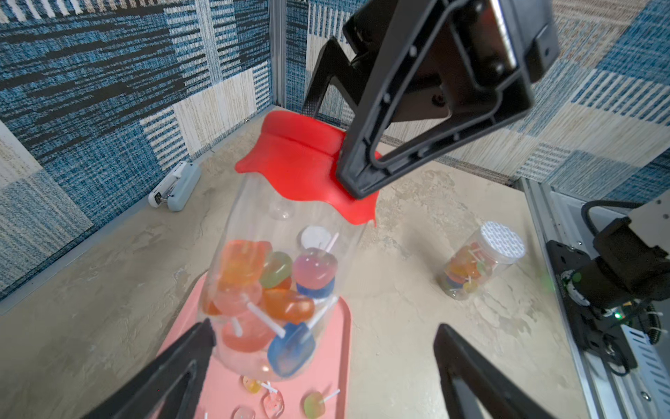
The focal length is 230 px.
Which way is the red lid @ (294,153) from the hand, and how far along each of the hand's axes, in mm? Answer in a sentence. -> You'd move 12 millimeters left, 63 millimeters up and 27 millimeters forward.
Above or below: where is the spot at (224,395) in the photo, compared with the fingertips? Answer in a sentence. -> In the photo, the spot at (224,395) is below the fingertips.
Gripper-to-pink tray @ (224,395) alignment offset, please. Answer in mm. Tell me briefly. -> About 108 millimeters left and 202 millimeters down.
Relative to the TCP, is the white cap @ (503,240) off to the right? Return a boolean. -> True
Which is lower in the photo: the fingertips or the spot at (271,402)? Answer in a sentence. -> In the photo, the spot at (271,402) appears lower than the fingertips.
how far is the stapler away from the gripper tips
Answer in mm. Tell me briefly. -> roughly 414 millimeters
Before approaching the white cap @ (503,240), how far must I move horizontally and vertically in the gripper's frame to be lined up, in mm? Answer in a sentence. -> In gripper coordinates, pointing the fingers straight at the white cap @ (503,240) calls for a shift of 228 millimeters right and 86 millimeters down.
